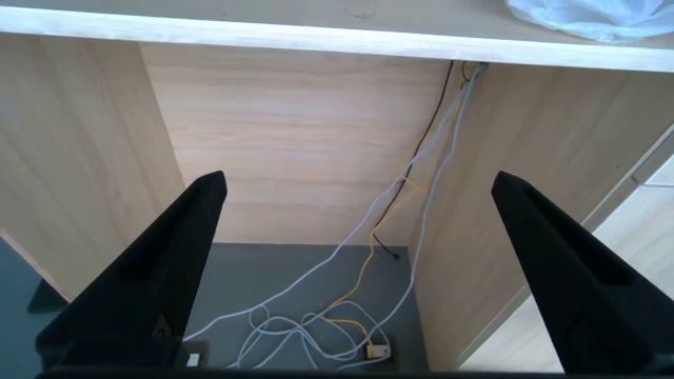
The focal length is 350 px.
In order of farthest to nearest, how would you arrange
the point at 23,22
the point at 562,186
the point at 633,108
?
the point at 562,186, the point at 633,108, the point at 23,22

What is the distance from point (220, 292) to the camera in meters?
1.18

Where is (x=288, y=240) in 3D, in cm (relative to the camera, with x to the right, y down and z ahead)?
(-19.7, 15.1, 129.1)

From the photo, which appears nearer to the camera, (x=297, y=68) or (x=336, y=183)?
(x=297, y=68)

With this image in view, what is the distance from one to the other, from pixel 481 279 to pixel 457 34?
64.1 cm

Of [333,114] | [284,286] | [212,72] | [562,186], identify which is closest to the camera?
[562,186]

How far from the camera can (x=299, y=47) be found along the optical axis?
0.26m

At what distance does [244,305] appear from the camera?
1156 millimetres

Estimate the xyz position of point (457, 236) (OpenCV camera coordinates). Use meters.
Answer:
(0.293, 0.094, 0.902)

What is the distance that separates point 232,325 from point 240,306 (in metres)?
0.06

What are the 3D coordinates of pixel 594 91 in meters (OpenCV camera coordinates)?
(0.351, -0.152, 0.495)

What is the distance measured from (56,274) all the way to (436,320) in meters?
0.91

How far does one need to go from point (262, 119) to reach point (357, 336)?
0.71 m

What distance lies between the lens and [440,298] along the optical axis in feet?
3.29

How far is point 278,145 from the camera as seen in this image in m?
0.98

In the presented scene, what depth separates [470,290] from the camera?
2.734 ft

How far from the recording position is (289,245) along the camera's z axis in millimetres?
1302

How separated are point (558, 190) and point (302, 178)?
27.22 inches

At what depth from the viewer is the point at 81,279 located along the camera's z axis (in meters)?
0.62

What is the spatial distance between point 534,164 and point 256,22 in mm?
537

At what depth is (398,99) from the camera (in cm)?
89.1

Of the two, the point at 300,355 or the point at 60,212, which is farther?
the point at 300,355

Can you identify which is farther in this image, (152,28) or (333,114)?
(333,114)
